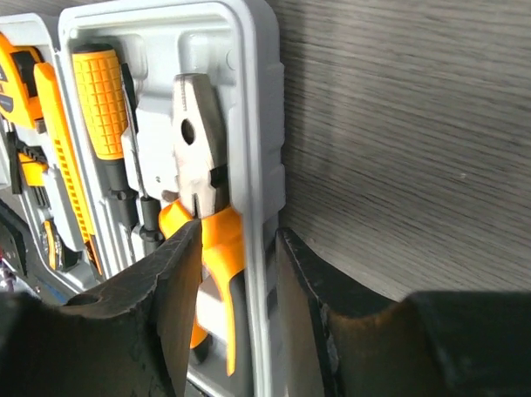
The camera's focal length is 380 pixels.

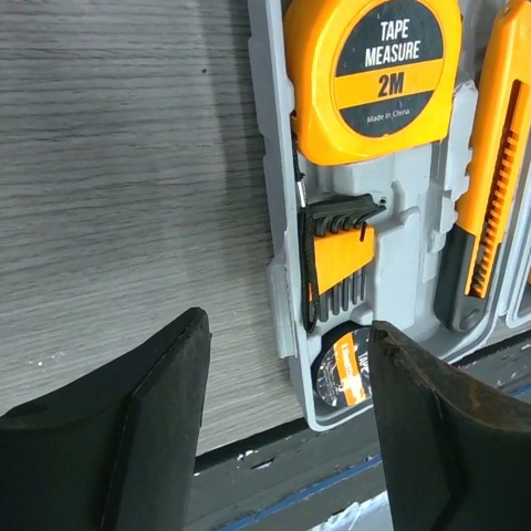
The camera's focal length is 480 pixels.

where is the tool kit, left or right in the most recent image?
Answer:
right
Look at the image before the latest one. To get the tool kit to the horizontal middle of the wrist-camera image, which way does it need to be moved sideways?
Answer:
right
